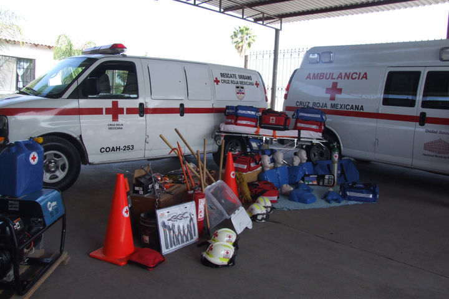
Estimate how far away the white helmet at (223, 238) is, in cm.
379.9
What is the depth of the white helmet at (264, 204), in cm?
510.2
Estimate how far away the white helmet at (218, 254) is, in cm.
359.2
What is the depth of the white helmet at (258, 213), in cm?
491.4
